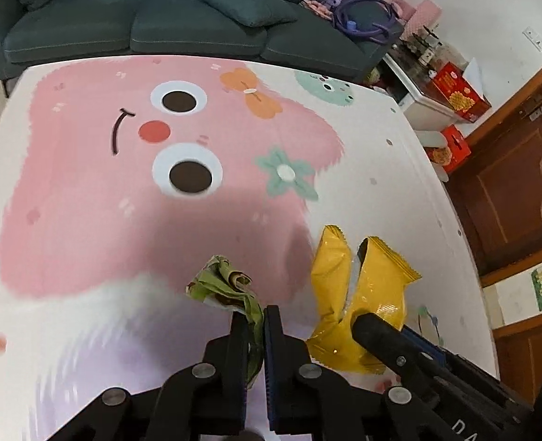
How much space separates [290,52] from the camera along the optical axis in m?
1.161

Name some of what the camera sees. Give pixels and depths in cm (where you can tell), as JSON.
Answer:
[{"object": "cartoon play mat", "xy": [87, 206], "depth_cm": 21.2}, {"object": "dark teal sofa", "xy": [176, 5], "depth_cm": 93.7}, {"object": "crumpled green wrapper", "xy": [225, 284]}]

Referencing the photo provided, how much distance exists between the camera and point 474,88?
1.290 metres

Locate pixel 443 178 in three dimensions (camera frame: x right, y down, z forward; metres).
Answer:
(1.094, -0.280, 1.575)

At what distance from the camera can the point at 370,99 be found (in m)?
0.475

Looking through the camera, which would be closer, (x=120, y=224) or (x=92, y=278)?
(x=92, y=278)

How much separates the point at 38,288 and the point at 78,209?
3.05 inches

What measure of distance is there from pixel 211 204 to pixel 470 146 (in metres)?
1.978

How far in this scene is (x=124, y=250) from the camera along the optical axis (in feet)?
0.688

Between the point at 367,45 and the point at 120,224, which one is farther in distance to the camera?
the point at 367,45

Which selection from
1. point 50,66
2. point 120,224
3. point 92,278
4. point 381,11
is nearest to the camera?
point 92,278

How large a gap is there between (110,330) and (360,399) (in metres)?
0.185

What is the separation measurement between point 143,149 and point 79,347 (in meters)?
0.190

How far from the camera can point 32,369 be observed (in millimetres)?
137

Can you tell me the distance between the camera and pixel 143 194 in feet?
0.779

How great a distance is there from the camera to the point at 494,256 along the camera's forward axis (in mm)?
1558

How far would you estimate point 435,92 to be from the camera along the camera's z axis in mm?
1417

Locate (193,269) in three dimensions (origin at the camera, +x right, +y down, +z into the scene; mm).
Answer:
(-63, 39, 224)
